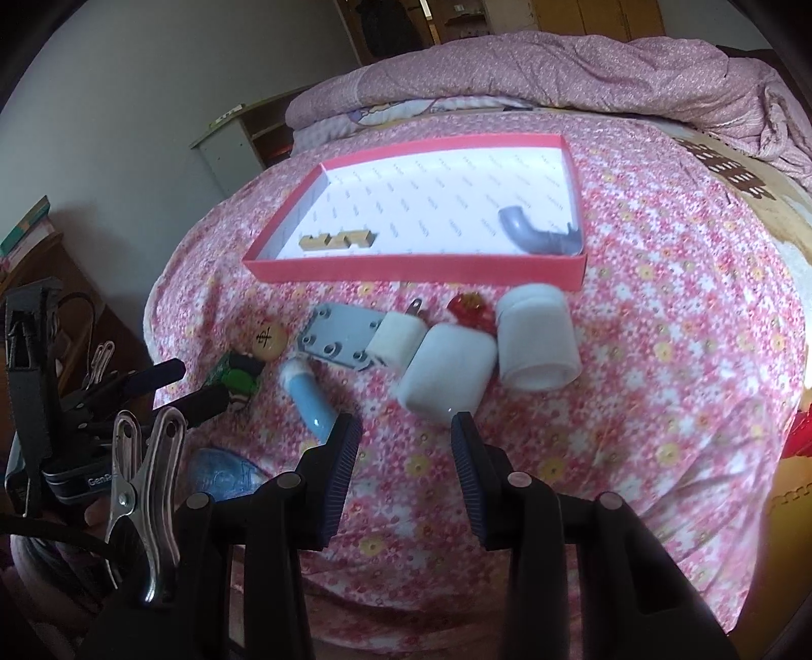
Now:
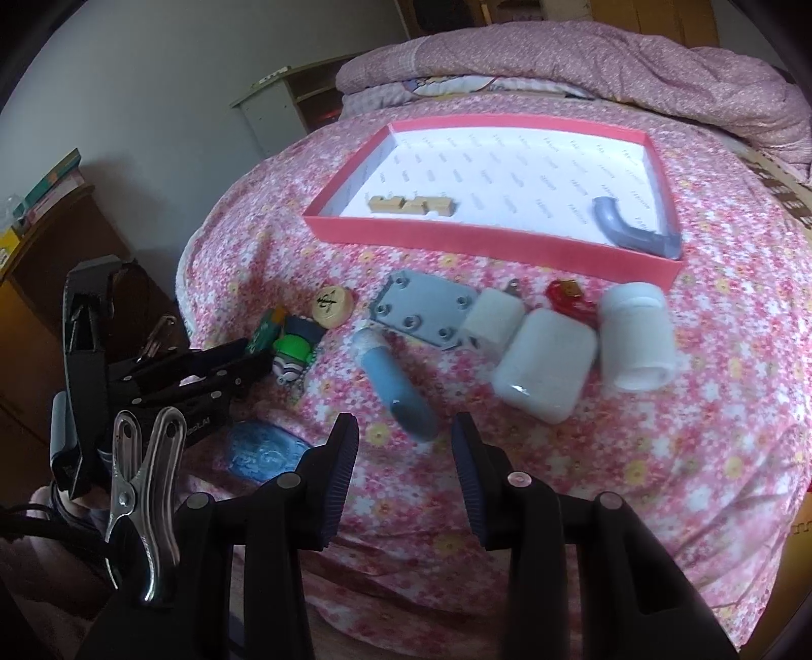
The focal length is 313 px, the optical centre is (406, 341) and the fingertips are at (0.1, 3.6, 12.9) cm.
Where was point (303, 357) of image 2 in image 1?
[247, 388]
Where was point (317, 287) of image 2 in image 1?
[259, 324]
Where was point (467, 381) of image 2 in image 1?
[380, 396]
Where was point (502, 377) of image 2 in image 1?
[405, 391]
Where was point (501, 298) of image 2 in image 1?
[400, 318]
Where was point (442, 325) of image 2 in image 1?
[356, 348]
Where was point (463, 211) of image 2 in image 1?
[381, 241]
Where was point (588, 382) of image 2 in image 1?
[491, 386]
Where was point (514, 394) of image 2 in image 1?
[418, 405]
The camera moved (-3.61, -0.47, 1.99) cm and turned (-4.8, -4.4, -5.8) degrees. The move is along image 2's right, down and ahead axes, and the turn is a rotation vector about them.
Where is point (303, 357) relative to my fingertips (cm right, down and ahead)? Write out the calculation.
Match in image 1: (247, 388)
Lens distortion: too large to triangulate
Depth ≈ 20.3 cm
Right of the camera ≈ -6.9 cm
Down from the camera ≈ 1.0 cm
Offset = (right, down, depth) - fingertips = (-6.9, 1.0, 20.3) - (0.1, 3.6, 12.9) = (-7.0, -2.6, 7.4) cm
Between the fingers? no
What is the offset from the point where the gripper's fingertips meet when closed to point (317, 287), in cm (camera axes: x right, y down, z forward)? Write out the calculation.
Match in image 1: (259, 324)
Lens distortion: too large to triangulate
Depth ≈ 23.9 cm
Right of the camera ≈ -7.0 cm
Down from the camera ≈ -4.3 cm
Offset = (right, down, depth) - fingertips = (-7.0, -4.3, 23.9) - (0.1, 3.6, 12.9) = (-7.1, -7.9, 11.0) cm
Between the fingers? no
